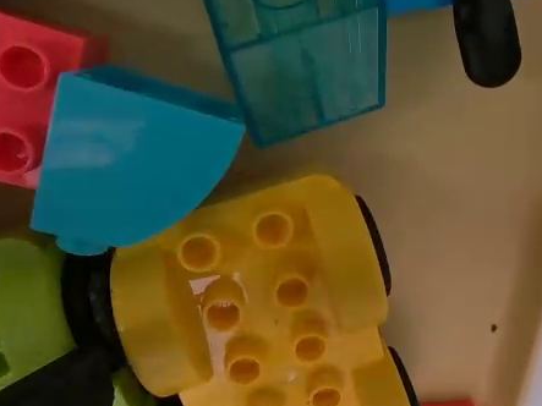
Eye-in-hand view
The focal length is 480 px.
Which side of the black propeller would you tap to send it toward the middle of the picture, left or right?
right
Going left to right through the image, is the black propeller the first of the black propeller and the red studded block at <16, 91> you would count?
no
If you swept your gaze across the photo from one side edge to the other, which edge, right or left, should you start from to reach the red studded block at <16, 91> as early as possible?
left
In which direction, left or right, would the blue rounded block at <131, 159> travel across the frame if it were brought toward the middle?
right
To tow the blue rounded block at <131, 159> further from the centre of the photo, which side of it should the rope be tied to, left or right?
left
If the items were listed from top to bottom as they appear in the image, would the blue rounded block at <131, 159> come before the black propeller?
no
